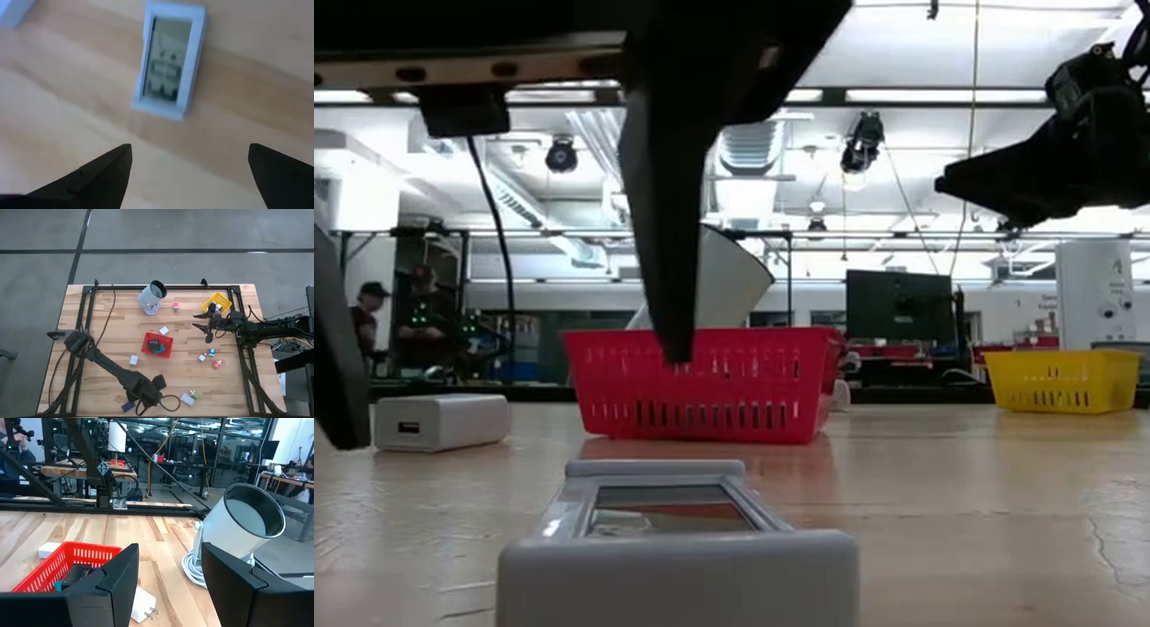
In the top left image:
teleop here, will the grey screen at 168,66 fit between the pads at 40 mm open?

yes

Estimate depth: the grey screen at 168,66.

112 mm

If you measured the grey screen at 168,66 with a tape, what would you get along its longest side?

42 mm

